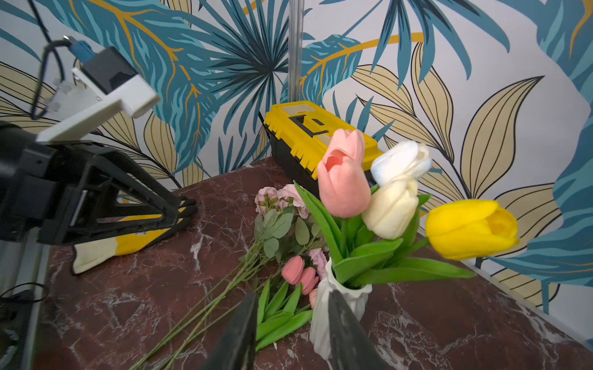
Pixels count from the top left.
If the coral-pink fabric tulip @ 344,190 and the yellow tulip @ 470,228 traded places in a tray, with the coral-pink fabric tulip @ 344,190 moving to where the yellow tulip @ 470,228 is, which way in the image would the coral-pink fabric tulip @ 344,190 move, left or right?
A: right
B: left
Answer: A: right
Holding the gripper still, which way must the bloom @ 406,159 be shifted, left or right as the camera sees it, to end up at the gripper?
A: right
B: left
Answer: B: left
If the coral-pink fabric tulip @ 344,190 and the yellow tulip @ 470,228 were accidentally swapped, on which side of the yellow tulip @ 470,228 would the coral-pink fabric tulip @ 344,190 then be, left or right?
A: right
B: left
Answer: A: right
